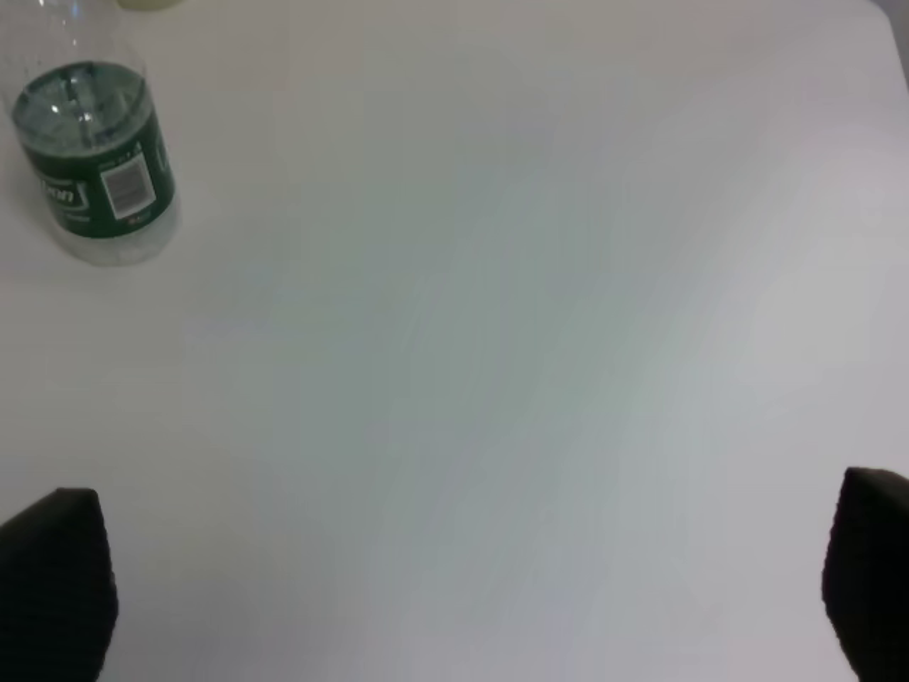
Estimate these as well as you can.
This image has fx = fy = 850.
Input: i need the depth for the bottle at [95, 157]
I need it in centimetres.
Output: Around 36.2 cm.
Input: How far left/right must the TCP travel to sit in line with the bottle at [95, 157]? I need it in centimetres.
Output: Left 15.3 cm.
